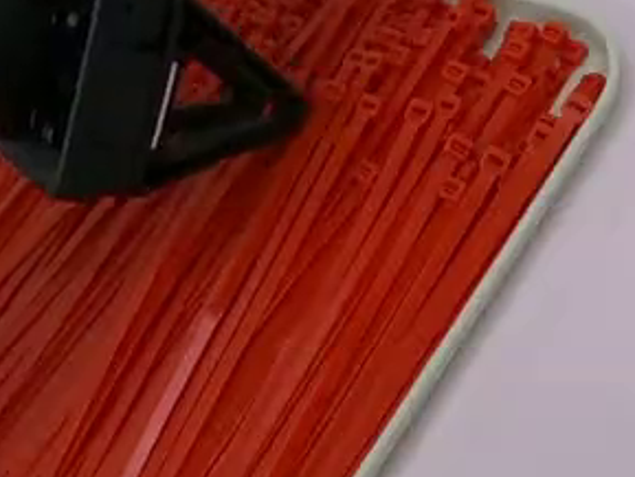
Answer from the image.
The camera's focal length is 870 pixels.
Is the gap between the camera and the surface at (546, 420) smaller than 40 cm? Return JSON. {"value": true}
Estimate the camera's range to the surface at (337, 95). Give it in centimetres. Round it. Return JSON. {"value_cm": 34}
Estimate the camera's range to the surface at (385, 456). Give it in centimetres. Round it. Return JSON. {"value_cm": 27}
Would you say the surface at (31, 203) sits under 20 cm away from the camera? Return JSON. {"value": false}
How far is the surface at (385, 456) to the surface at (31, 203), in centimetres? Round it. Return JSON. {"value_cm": 21}
